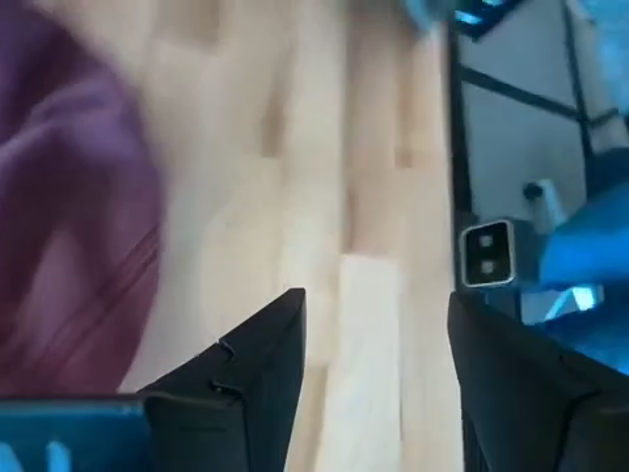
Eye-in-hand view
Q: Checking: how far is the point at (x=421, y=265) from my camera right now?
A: Roughly 30.3 cm from the viewpoint.
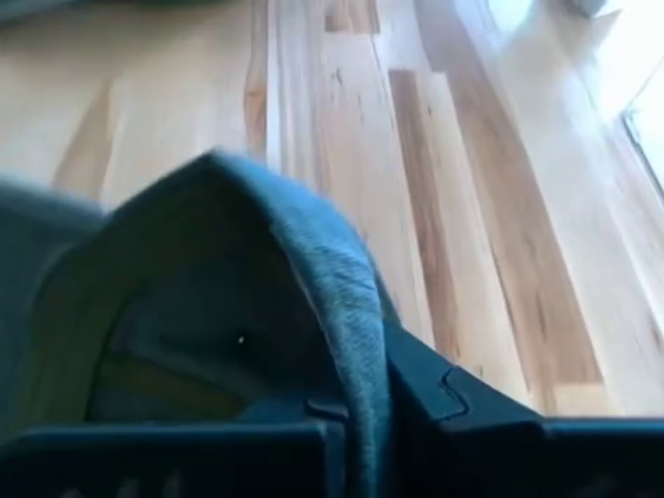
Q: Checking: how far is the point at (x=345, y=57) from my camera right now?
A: Roughly 34.1 cm from the viewpoint.
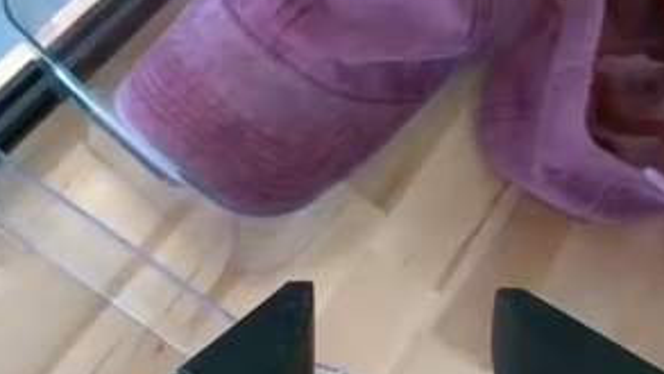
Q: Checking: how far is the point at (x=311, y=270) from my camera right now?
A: Roughly 39.2 cm from the viewpoint.
